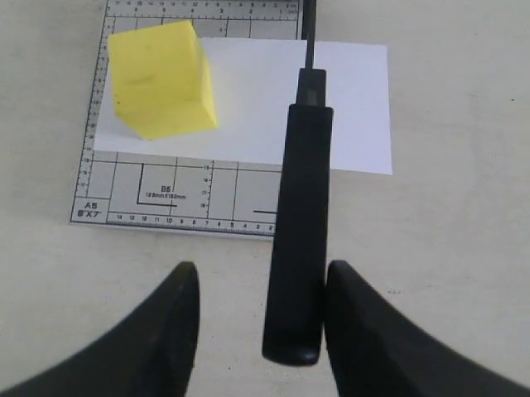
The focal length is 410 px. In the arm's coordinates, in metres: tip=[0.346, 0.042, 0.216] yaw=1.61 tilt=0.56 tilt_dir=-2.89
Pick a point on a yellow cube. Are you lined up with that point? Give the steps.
Yellow cube: pixel (161, 78)
Where the gripper would land: (262, 288)
Offset right in the image ~ -0.086 m
Offset up in the image ~ 0.129 m
Image right, in the arm's axes = (cos(yaw), sin(yaw)) = (cos(1.61), sin(1.61)) = (-0.039, 0.999)
Image up, in the arm's axes = (-sin(yaw), cos(yaw)) = (-0.999, -0.039)
Move = offset right * image right + offset up * image up = -0.086 * (-0.039, 0.999) + 0.129 * (-0.999, -0.039) = (-0.126, -0.091) m
Goal = tip + move = (0.346, 0.042) + (-0.126, -0.091) = (0.220, -0.049) m
Distance to move = sqrt((-0.126)**2 + (-0.091)**2) = 0.155 m
Lined up (within 0.02 m)? 0.155 >= 0.02, so no
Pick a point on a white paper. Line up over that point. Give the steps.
White paper: pixel (348, 107)
Where the gripper would land: (262, 288)
Offset right in the image ~ 0.046 m
Offset up in the image ~ 0.132 m
Image right, in the arm's axes = (cos(yaw), sin(yaw)) = (cos(1.61), sin(1.61)) = (-0.039, 0.999)
Image up, in the arm's axes = (-sin(yaw), cos(yaw)) = (-0.999, -0.039)
Move = offset right * image right + offset up * image up = 0.046 * (-0.039, 0.999) + 0.132 * (-0.999, -0.039) = (-0.134, 0.041) m
Goal = tip + move = (0.346, 0.042) + (-0.134, 0.041) = (0.212, 0.083) m
Distance to move = sqrt((-0.134)**2 + 0.041**2) = 0.140 m
Lined up before the move (within 0.02 m)? 0.140 >= 0.02, so no
